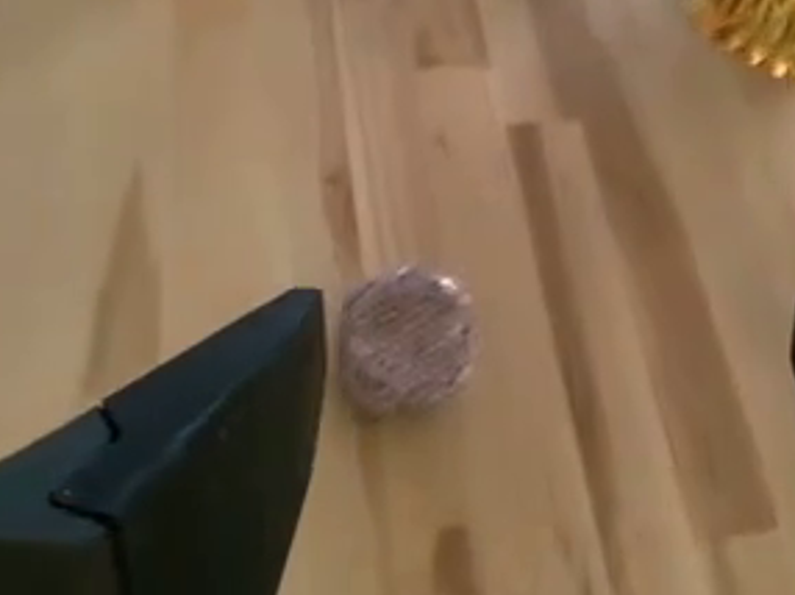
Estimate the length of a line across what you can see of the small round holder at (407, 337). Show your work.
True size ≈ 6.2 cm
Edges: (398, 268), (414, 409)
Size in pixels = sqrt((414 - 398)^2 + (409 - 268)^2) = 142 px
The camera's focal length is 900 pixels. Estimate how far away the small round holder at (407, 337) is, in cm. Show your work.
Distance from the camera = focal length * true size / size in pixels = 900 * 6.2 / 142 = 39.3 cm
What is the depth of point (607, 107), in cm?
52.8
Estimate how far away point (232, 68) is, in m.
0.487
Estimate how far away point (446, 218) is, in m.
0.466
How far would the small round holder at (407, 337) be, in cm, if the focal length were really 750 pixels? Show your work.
Distance from the camera = focal length * true size / size in pixels = 750 * 6.2 / 142 = 32.7 cm
